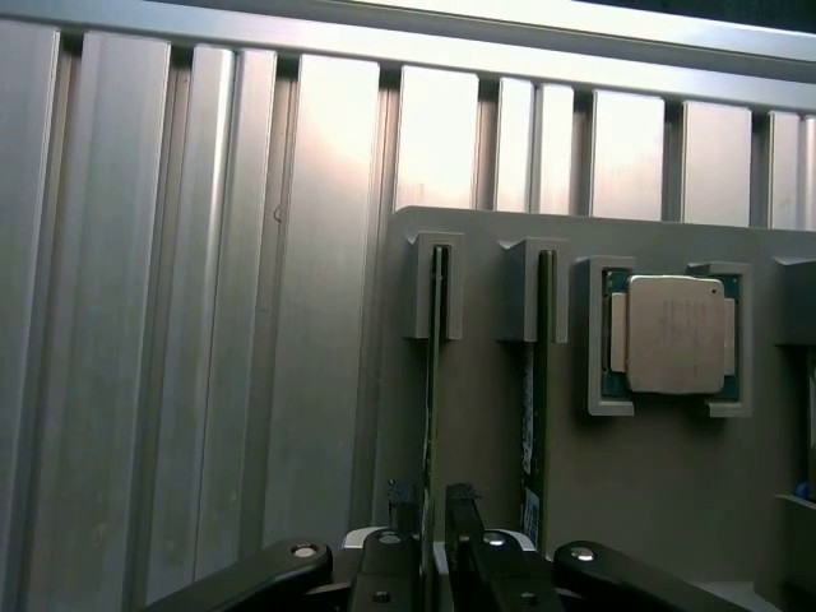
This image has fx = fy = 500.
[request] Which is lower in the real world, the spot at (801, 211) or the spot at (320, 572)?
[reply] The spot at (801, 211)
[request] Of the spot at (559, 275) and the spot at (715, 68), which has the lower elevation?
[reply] The spot at (715, 68)
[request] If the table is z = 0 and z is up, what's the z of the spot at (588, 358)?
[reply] Approx. 1.6cm
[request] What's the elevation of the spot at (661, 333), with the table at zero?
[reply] Approx. 2.1cm
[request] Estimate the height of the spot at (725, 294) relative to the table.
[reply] Approx. 1.8cm
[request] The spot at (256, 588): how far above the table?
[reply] Approx. 10.5cm
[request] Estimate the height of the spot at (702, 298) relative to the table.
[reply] Approx. 2.1cm
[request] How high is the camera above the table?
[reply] Approx. 19.2cm
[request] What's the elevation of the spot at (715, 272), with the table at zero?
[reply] Approx. 1.8cm
